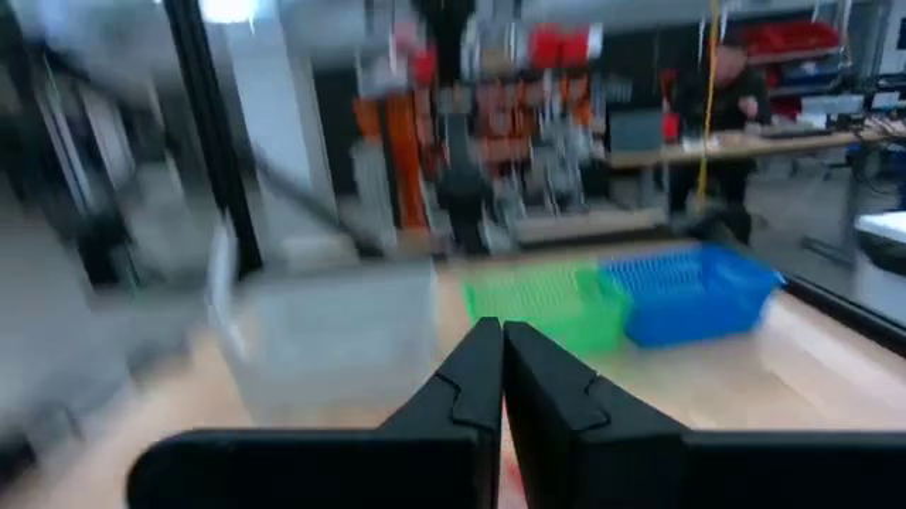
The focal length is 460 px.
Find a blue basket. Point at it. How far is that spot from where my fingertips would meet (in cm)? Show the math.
Where the fingertips would meet: at (499, 335), depth ≈ 10.9 cm
Blue basket: at (694, 276), depth ≈ 53.8 cm
Ahead = object depth - fingertip depth = 53.8 - 10.9 = 42.9 cm
Right of the fingertips ≈ 27.3 cm
Down from the fingertips ≈ 0.4 cm
Total distance = √(ahead² + right² + down²) = √(42.9² + 27.3² + 0.4²) = 50.9 cm
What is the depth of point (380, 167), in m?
2.955
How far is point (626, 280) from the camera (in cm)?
53.1
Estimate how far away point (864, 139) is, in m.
2.109
